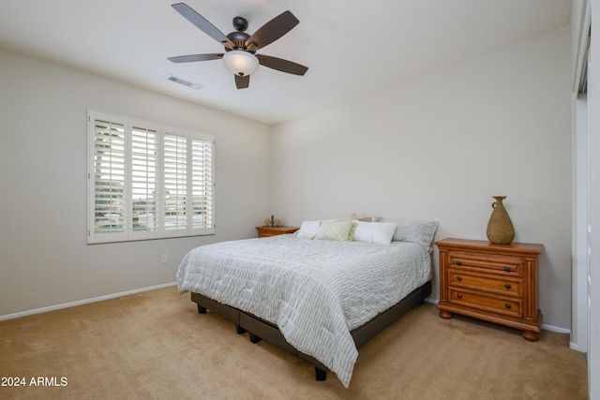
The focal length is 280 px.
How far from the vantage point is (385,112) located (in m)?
3.88

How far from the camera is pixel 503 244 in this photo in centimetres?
269

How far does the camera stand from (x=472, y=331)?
257 centimetres

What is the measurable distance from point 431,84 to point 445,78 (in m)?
0.16

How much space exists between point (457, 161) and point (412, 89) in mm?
1135

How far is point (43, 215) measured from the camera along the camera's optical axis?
3139 millimetres

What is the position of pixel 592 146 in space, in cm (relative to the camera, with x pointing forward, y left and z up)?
(89, -94, 17)

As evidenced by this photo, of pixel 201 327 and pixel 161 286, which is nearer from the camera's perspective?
pixel 201 327

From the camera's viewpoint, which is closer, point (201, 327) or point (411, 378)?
point (411, 378)

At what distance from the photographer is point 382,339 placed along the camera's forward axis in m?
2.43

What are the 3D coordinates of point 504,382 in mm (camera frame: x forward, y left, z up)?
(1838, -1357, -1211)

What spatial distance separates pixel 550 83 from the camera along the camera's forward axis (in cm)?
268

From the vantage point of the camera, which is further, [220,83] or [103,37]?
[220,83]

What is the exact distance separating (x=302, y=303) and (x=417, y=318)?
1642 mm

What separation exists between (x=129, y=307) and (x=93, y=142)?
207cm

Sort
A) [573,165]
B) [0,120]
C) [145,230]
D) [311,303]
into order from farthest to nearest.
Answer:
1. [145,230]
2. [0,120]
3. [573,165]
4. [311,303]

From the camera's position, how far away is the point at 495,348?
226 cm

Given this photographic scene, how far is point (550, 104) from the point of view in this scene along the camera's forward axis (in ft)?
8.76

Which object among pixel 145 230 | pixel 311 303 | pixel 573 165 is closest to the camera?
pixel 311 303

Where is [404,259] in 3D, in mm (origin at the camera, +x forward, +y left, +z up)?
(2758, -1039, -597)

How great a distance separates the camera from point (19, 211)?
2996 millimetres

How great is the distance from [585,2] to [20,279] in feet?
17.1

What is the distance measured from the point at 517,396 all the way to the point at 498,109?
264 centimetres
